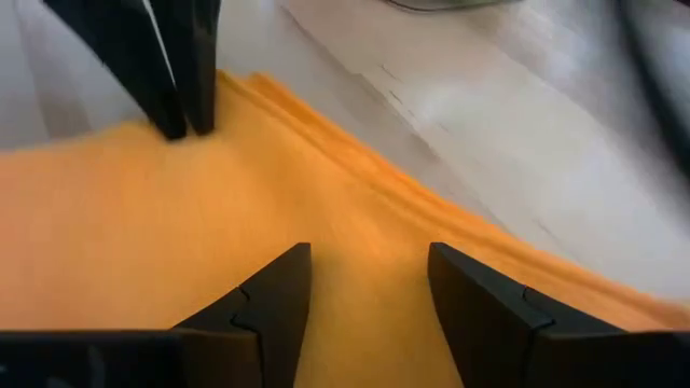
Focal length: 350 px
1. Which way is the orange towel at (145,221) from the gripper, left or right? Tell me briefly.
That's left.
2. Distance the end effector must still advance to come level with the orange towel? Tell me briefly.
About 1.2 cm.
